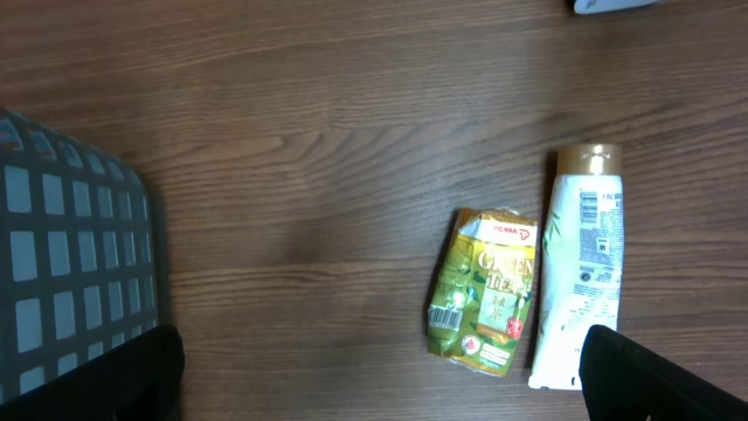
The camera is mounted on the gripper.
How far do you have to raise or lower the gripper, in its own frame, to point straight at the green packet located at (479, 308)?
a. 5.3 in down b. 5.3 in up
a
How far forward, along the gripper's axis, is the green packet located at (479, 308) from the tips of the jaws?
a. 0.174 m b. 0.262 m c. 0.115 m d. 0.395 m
a
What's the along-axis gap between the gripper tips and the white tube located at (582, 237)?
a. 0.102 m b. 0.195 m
b
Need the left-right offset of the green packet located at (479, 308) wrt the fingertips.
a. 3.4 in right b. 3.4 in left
a
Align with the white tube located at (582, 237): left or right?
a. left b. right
b
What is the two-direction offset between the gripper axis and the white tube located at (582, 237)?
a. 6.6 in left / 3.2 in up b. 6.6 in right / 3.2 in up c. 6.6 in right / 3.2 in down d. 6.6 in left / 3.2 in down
c
